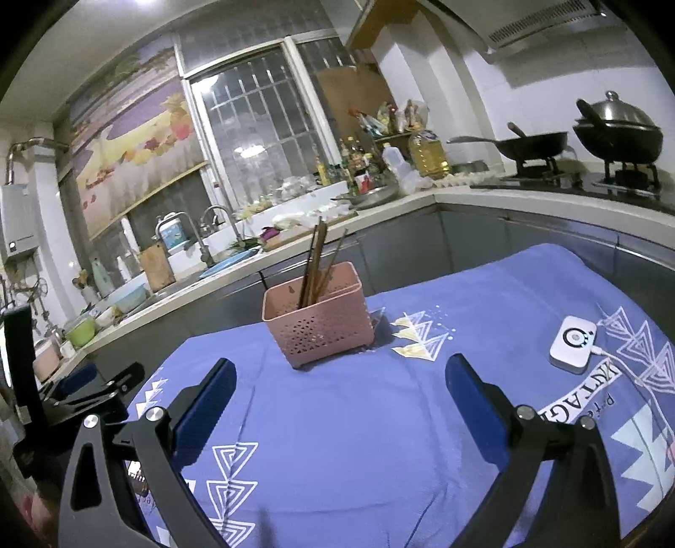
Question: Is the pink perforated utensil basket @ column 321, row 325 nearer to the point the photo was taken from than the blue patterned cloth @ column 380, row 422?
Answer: No

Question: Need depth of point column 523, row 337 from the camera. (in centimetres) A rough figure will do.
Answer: Around 30 cm

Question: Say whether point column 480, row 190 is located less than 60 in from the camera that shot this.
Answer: Yes

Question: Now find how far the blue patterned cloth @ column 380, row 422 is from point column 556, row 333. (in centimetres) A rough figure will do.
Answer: Around 28 cm

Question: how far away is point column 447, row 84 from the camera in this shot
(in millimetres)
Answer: Around 978 mm

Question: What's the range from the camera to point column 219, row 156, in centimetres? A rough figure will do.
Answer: Around 134 cm

